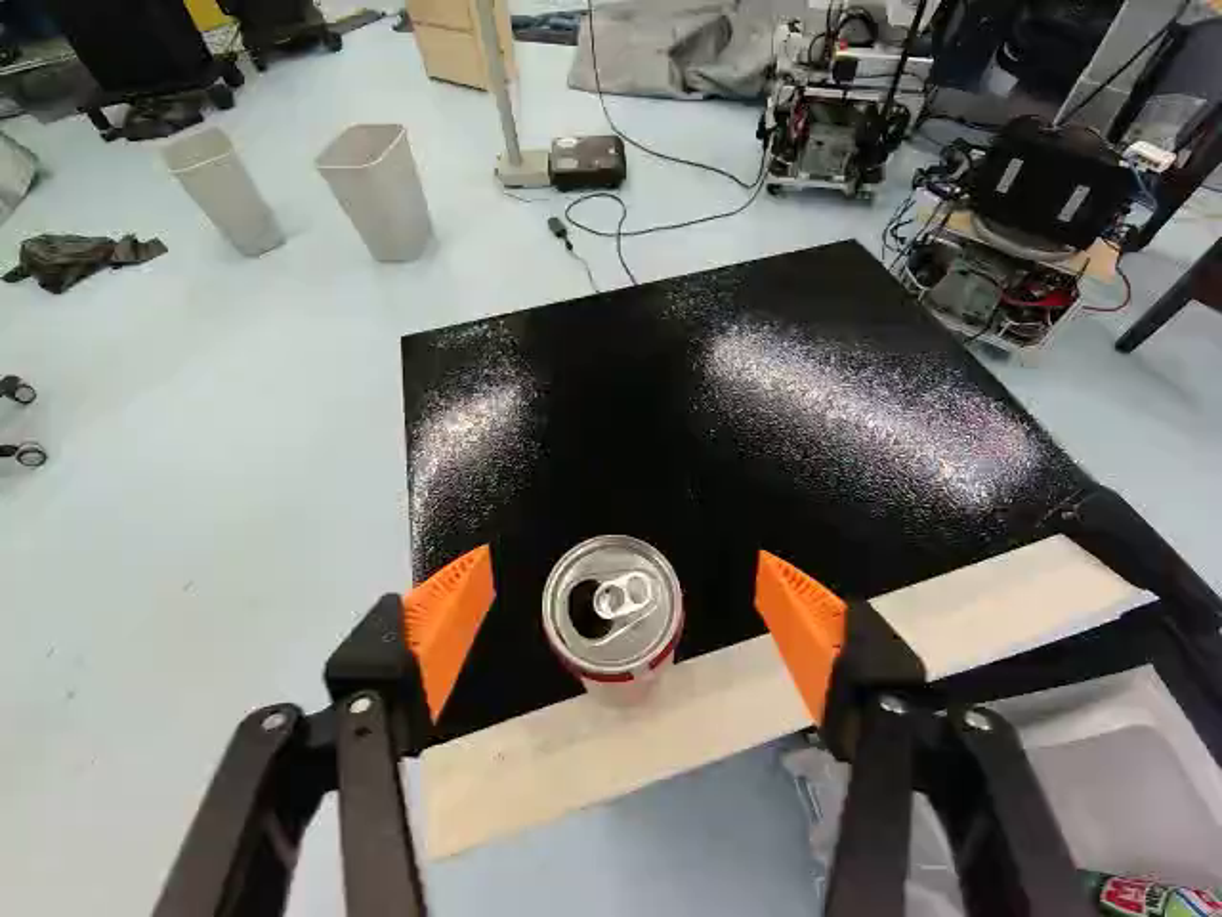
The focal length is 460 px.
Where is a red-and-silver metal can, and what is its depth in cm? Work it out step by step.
Location: (613, 600)
Edges: (562, 559), (666, 663)
Span in pixels = sqrt((666 - 562)**2 + (663 - 559)**2) = 147 px
Actual span ~ 6.1 cm
Depth = focal length * actual span / span in pixels = 460 * 6.1 / 147 = 19.1 cm
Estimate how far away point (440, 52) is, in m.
2.73
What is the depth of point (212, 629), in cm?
108.2
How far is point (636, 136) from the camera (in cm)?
237.4
